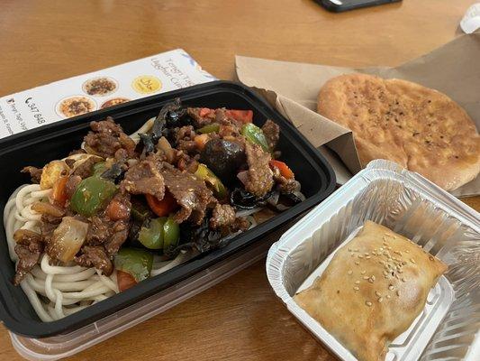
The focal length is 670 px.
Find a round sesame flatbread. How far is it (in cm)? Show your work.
Location: (405, 125)
Edges: (322, 87), (479, 161)
Size in pixels = sqrt((479 - 322)^2 + (161 - 87)^2) = 174 px
Real size: about 15.7 cm
Distance from the camera = focal length * real size / size in pixels = 670 * 15.7 / 174 = 60.5 cm
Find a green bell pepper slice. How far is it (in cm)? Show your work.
Location: (92, 195)
Edges: (72, 208), (113, 182)
Size in pixels = sqrt((113 - 72)^2 + (208 - 182)^2) = 49 px
Real size: about 3.2 cm
Distance from the camera = focal length * real size / size in pixels = 670 * 3.2 / 49 = 43.8 cm
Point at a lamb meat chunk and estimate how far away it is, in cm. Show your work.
Location: (187, 194)
Edges: (167, 164), (203, 218)
Size in pixels = sqrt((203 - 167)^2 + (218 - 164)^2) = 65 px
Real size: about 4.3 cm
Distance from the camera = focal length * real size / size in pixels = 670 * 4.3 / 65 = 44.3 cm
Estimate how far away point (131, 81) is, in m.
0.63
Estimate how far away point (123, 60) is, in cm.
66.9
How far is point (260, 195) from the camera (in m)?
0.48
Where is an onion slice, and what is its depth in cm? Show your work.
Location: (67, 239)
Edges: (56, 258), (79, 220)
Size in pixels = sqrt((79 - 56)^2 + (258 - 220)^2) = 44 px
Real size: about 2.9 cm
Distance from the camera = focal length * real size / size in pixels = 670 * 2.9 / 44 = 44.2 cm
